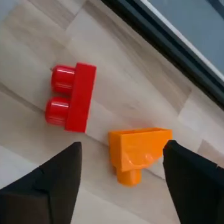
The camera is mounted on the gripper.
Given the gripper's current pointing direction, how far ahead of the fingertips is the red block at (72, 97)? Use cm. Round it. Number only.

8

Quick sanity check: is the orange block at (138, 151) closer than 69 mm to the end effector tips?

No.

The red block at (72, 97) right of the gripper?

No.

